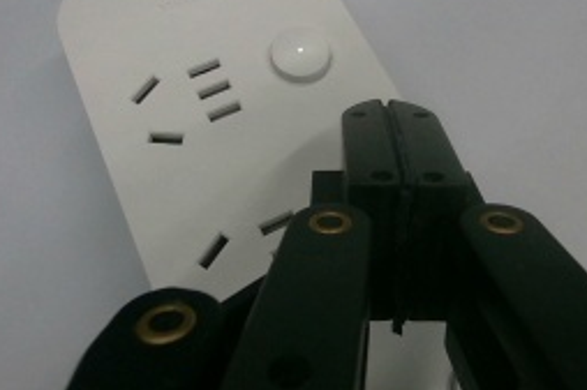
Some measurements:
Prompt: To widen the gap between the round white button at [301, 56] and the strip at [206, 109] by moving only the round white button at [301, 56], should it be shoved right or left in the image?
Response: right

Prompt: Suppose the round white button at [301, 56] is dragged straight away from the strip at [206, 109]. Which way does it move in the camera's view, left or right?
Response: right

